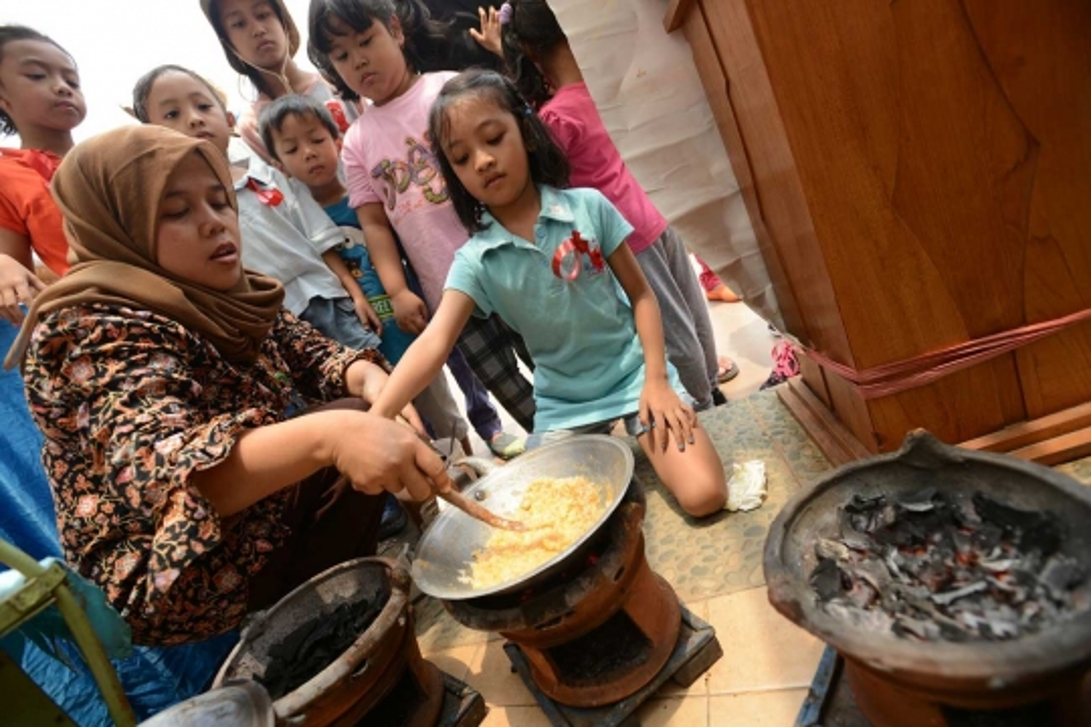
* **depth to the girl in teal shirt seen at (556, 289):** 133.1 cm.
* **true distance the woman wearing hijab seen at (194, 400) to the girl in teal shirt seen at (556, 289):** 63.3 cm.
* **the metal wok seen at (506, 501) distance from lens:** 105.4 cm.
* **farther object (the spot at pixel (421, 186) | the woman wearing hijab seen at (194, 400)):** The spot at pixel (421, 186).
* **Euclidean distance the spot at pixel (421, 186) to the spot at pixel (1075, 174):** 117.8 cm.
